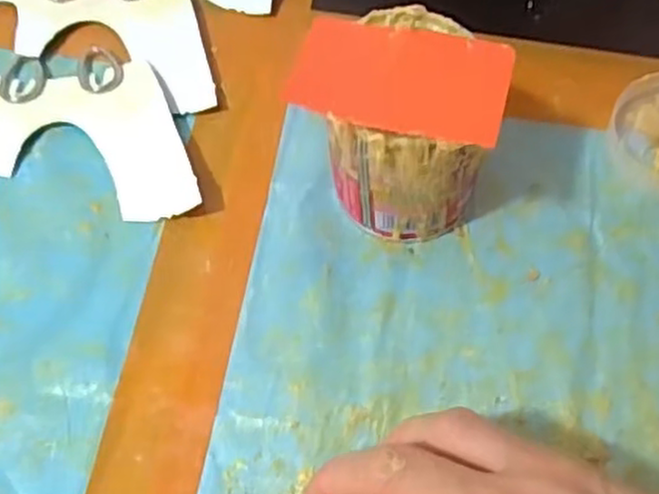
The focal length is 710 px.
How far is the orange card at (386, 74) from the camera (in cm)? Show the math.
Edges: (296, 59), (508, 100)
Real span ≈ 8.0 cm
Apparent span = √((508 − 296)² + (100 − 59)²) = 216 px
Depth = focal length × real span ÷ apparent span = 710 × 8.0 ÷ 216 = 26.3 cm
